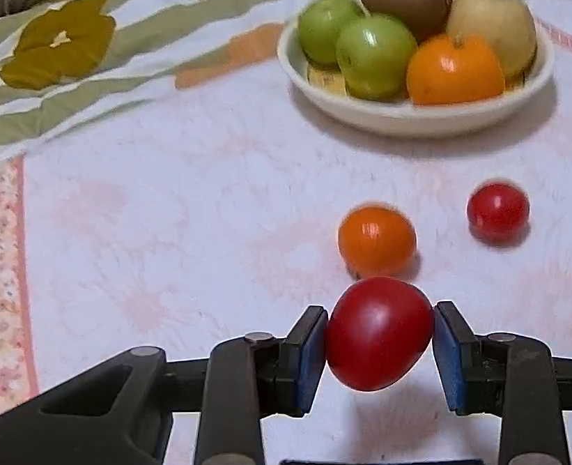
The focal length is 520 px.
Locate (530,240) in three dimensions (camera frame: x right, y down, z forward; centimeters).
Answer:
(12.7, 0.5, 25.1)

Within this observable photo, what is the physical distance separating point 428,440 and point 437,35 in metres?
0.266

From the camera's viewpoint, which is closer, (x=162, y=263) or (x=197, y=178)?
(x=162, y=263)

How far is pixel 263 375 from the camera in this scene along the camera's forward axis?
0.108 meters

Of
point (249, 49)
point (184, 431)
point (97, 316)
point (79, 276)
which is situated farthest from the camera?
point (249, 49)

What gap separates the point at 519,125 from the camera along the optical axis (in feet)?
1.036

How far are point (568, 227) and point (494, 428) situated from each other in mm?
126

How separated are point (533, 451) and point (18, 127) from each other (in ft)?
2.811

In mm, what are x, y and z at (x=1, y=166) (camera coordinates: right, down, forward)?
(-230, -48, 370)

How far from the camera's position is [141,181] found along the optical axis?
32.8cm

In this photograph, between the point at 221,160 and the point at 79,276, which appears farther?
the point at 221,160

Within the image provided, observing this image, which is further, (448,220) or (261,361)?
(448,220)

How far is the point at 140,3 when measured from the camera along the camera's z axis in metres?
0.853

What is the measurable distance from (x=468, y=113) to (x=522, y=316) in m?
0.121

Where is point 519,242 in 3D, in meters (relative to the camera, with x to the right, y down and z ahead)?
(0.120, 0.006, 0.251)

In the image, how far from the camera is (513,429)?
70 millimetres

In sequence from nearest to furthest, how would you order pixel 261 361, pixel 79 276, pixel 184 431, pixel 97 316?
pixel 261 361 < pixel 184 431 < pixel 97 316 < pixel 79 276

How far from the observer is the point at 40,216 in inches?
12.60

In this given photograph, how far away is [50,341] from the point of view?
9.93 inches

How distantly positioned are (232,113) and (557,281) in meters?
0.243

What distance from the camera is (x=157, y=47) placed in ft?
2.691

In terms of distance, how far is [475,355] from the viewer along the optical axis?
107 mm

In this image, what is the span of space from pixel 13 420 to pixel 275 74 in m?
0.354
